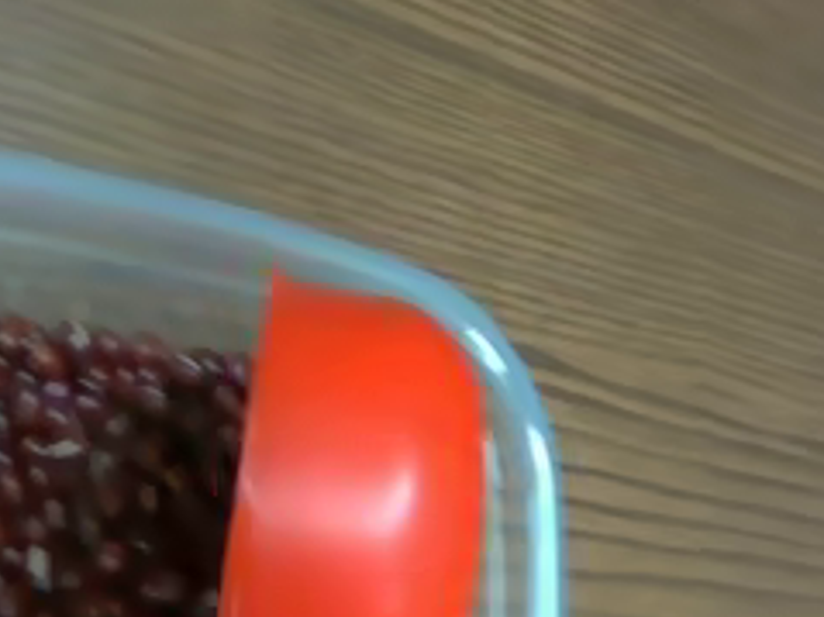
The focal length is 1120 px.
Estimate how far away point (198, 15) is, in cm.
27.8
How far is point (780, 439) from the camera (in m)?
0.345
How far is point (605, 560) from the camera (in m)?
0.302
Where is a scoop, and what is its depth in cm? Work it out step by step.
Position in the image: (360, 491)
Opposite edges: (240, 501), (479, 535)
Apparent span = √((479 − 240)² + (535 − 501)²) = 241 px
Actual span ≈ 2.8 cm
Depth = focal length × actual span ÷ apparent span = 1120 × 2.8 ÷ 241 = 13.0 cm
